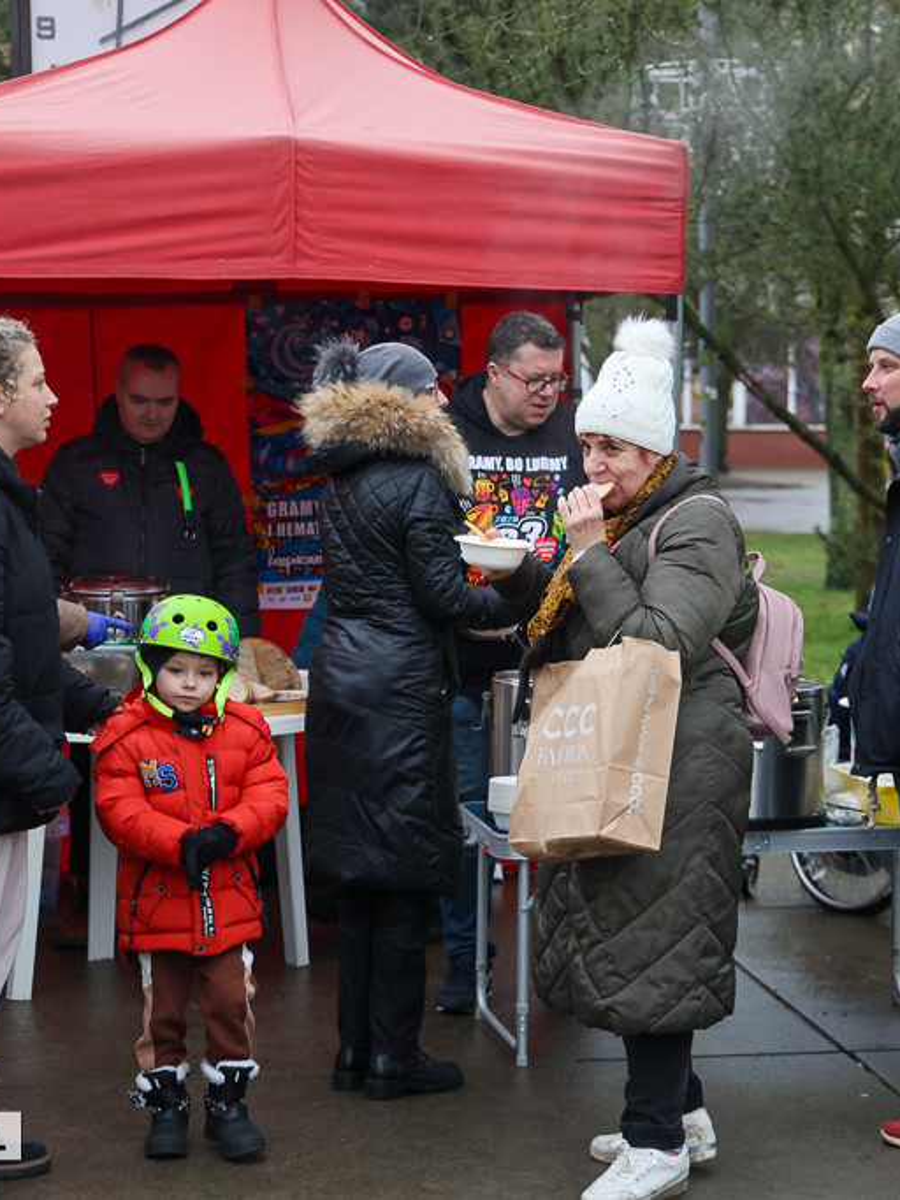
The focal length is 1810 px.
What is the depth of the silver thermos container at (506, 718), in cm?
513.3
